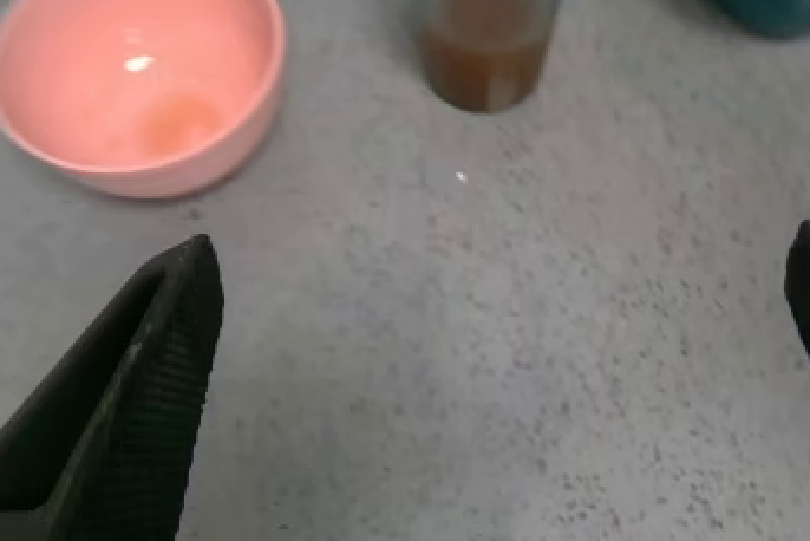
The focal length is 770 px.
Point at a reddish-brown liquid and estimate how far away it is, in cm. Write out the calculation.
Position in the image: (487, 31)
Opposite edges: (432, 12), (547, 49)
Apparent size = √((547 − 432)² + (49 − 12)²) = 121 px
Physical size ≈ 6.5 cm
Distance from the camera = focal length × physical size ÷ apparent size = 770 × 6.5 ÷ 121 = 41.4 cm
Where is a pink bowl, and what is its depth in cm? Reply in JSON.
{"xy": [135, 53], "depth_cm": 43.1}
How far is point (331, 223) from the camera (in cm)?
42.2
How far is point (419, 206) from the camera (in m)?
0.426
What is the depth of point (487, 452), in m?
0.372
